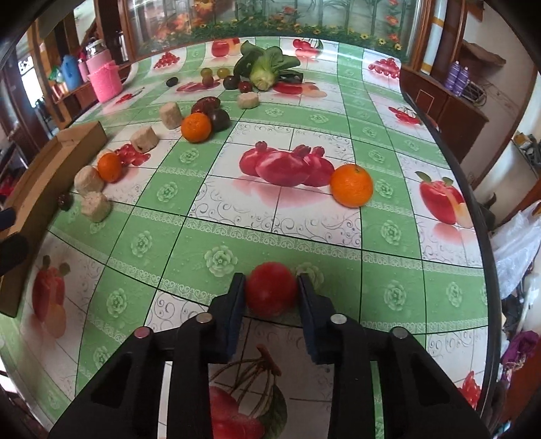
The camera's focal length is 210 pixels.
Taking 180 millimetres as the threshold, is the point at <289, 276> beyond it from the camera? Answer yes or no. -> No.
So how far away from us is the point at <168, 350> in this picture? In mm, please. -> ~63 millimetres.
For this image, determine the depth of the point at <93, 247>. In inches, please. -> ~5.3 inches.
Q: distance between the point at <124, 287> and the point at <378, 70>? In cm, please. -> ~57.2 centimetres.
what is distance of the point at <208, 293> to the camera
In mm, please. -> ~123 millimetres.
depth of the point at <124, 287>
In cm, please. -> ~12.0 centimetres.
